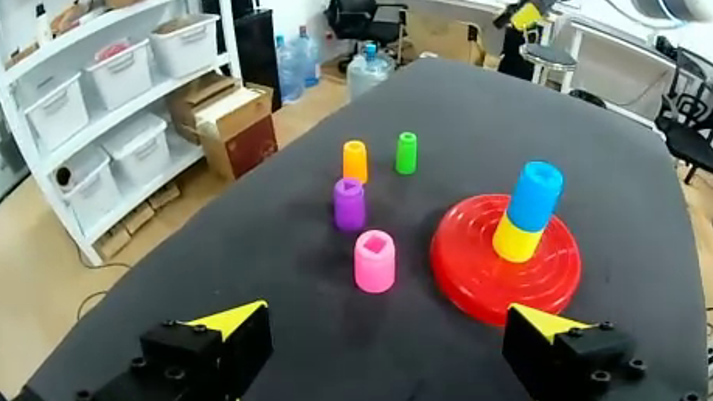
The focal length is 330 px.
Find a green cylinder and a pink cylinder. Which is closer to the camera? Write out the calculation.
Green cylinder: pixel (409, 140), depth ≈ 44.0 cm
Pink cylinder: pixel (373, 246), depth ≈ 30.6 cm
Compare the depths: 30.6 < 44.0
Answer: pink cylinder
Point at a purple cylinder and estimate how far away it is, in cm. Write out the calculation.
Pixel: (350, 191)
Opposite edges: (350, 179), (350, 230)
Size in pixels = 230 - 179 = 51 px
Physical size ≈ 6.0 cm
Depth = focal length × physical size / size in pixels = 330 × 6.0 / 51 = 38.8 cm
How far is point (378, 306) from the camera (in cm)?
30.6
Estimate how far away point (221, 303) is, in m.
0.289
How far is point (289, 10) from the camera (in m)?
2.165
